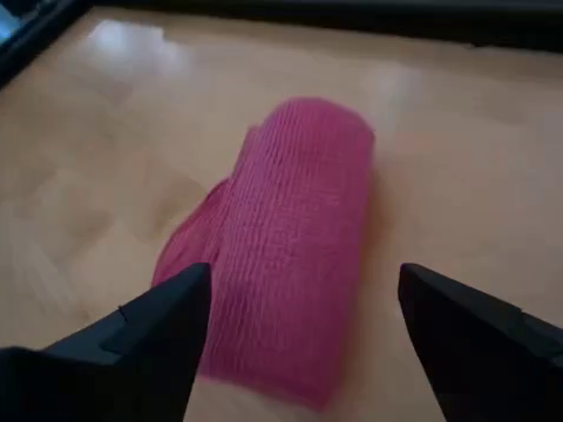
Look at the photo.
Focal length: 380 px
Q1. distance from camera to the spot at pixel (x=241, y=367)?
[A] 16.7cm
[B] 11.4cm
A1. [B] 11.4cm

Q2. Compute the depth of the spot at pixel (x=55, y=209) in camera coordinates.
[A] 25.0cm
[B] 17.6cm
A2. [A] 25.0cm

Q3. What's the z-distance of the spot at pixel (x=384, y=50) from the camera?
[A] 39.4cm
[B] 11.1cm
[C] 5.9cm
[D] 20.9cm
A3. [D] 20.9cm

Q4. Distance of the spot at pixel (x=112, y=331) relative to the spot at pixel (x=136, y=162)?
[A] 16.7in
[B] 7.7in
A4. [B] 7.7in

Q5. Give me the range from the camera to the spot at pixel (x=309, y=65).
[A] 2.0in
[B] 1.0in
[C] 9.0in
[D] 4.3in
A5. [C] 9.0in

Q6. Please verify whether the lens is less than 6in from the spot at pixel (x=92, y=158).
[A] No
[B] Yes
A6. [A] No

